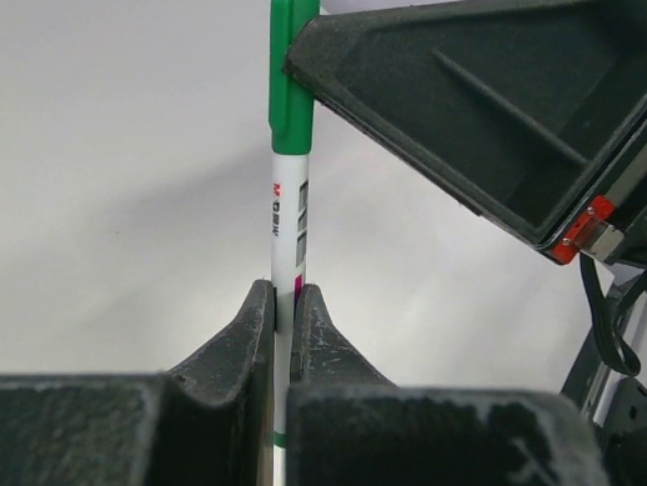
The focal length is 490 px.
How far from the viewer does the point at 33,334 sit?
0.905ft

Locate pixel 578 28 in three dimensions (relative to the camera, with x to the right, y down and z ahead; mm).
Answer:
(63, -53, 121)

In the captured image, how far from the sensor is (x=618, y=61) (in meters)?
0.125

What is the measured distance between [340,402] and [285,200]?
0.100 metres

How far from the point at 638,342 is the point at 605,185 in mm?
497

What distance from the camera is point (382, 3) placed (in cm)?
67.3

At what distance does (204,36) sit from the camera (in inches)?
20.71

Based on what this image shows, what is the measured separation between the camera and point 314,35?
0.363 ft

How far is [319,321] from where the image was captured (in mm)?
111

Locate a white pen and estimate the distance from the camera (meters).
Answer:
[286, 223], 0.134 meters

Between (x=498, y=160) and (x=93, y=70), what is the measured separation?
407 millimetres

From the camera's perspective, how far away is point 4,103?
0.362m

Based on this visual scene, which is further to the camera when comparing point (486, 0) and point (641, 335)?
point (641, 335)

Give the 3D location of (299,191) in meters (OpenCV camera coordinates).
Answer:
(-0.007, -0.014, 0.132)

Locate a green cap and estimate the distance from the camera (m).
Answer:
[292, 120], 0.123 m

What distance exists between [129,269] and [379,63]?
0.263m

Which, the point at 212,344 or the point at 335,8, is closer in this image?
the point at 212,344

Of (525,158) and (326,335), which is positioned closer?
(326,335)

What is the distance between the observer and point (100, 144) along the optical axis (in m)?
0.379
